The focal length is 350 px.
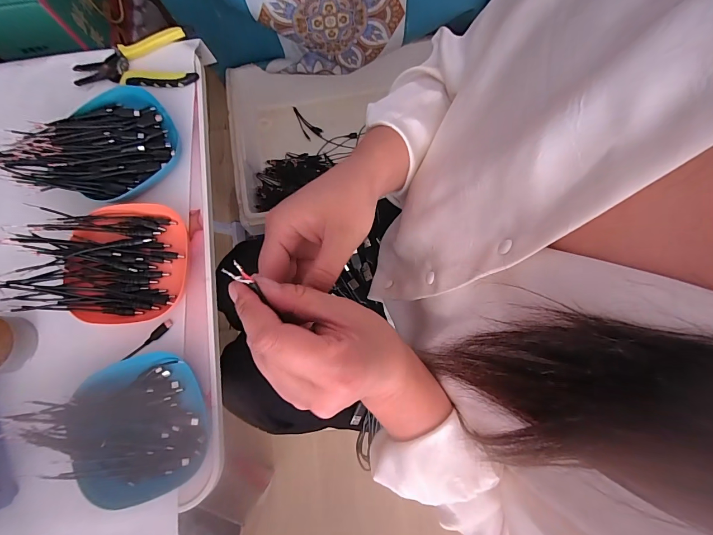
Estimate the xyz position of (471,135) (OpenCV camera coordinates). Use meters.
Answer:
(0.082, -0.094, 0.247)

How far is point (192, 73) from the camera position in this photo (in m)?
0.468

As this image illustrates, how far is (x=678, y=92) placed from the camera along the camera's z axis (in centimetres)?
14.5

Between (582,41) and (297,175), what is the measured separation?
31.73 inches

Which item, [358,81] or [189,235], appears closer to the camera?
[189,235]

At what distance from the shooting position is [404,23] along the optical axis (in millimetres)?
770

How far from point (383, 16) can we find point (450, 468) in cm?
84.3

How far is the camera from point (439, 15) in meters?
0.763

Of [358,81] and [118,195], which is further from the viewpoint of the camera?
[358,81]

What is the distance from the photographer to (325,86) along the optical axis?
99.7 centimetres

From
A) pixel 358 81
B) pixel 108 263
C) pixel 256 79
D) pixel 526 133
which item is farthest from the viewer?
pixel 358 81

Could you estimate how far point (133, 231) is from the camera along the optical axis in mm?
412

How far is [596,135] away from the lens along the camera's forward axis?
17.1cm

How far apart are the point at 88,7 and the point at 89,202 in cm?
56.6

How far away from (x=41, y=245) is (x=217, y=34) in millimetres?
654

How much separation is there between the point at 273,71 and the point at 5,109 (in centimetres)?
56.8

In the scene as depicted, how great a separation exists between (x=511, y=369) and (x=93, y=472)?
412 mm

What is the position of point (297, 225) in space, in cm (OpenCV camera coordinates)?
(-4.1, -2.9, 24.2)

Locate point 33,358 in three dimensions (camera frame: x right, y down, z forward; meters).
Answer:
(-0.363, 0.103, 0.390)

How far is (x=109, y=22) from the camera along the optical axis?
743mm

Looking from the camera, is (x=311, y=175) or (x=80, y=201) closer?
(x=80, y=201)

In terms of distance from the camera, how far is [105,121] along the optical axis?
0.434 m

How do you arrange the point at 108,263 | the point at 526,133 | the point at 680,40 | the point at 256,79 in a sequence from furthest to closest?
the point at 256,79 → the point at 108,263 → the point at 526,133 → the point at 680,40
